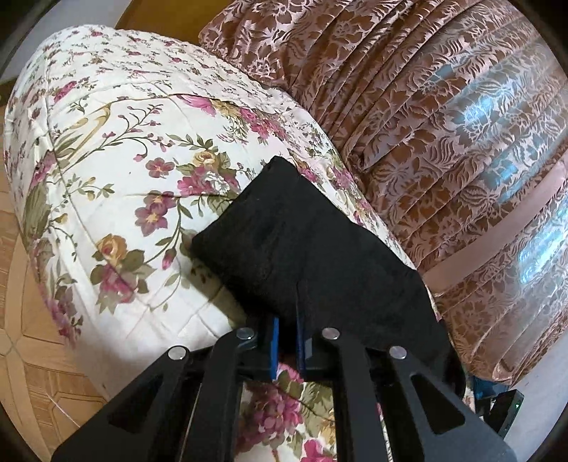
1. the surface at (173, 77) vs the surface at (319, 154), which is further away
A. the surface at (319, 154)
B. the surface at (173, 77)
A.
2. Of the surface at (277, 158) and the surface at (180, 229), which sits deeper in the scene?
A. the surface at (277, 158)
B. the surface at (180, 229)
A.
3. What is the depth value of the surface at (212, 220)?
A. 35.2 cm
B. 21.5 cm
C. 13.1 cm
C.
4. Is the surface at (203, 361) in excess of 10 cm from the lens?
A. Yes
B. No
B.
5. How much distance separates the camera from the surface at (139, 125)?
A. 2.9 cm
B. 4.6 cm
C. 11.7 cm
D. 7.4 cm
C.
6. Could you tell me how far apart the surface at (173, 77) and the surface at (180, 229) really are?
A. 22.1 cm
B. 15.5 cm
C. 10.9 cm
A.
